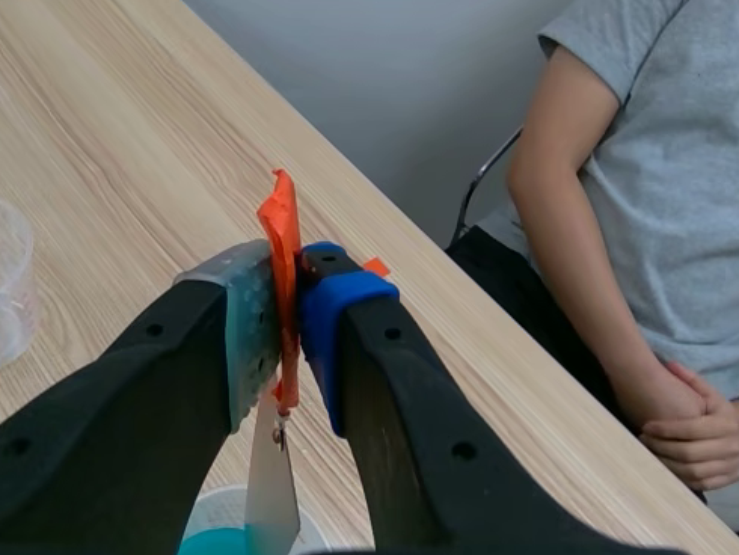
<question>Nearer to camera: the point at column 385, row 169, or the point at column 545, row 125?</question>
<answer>point at column 545, row 125</answer>
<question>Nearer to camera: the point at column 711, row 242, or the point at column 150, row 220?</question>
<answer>point at column 150, row 220</answer>
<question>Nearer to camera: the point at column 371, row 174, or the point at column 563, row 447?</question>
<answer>point at column 563, row 447</answer>
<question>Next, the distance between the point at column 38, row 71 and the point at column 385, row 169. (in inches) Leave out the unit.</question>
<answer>25.7</answer>
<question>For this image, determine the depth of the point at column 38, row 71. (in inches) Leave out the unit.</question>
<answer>21.4</answer>
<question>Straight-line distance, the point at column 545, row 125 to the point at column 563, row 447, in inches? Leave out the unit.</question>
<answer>16.3</answer>
